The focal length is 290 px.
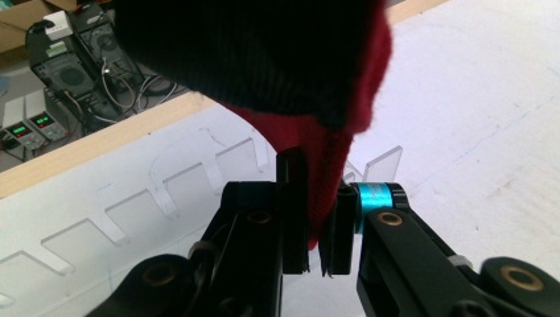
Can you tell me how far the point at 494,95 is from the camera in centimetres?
29.1

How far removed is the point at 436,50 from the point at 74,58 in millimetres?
1347

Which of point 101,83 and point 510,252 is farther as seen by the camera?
point 101,83

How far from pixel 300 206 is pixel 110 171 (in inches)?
11.00

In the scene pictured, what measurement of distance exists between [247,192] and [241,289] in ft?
0.125

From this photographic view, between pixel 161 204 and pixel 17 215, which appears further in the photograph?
pixel 17 215

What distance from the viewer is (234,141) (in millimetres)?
298

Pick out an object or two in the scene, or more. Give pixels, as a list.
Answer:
- clear slotted rack (164, 192)

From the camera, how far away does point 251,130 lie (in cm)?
30.5

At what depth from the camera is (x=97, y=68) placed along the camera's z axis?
1.338 metres

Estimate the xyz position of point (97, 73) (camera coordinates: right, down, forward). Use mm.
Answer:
(-844, -393, 1310)

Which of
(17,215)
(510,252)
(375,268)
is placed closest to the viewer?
(375,268)

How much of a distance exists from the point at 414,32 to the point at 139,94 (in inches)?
57.12

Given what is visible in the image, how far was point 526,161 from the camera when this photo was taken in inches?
9.44

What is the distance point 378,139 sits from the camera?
10.87 inches

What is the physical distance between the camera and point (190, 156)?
29.4 centimetres

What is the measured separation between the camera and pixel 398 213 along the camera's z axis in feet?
0.250

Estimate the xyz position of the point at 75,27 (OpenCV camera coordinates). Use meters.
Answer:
(-0.939, -0.605, 1.306)
